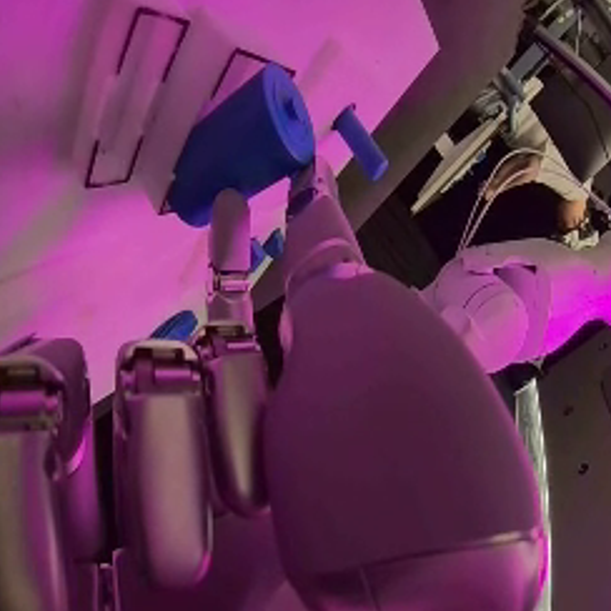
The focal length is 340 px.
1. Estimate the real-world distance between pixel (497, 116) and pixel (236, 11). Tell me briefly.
157.5 cm or so.
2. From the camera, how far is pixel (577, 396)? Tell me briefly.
202.2 cm.
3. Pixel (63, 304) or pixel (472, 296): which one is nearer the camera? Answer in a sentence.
That's pixel (63, 304).
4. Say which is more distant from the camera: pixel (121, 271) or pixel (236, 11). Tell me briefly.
pixel (121, 271)
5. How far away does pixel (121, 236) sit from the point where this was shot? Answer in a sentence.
That's 15.7 cm.
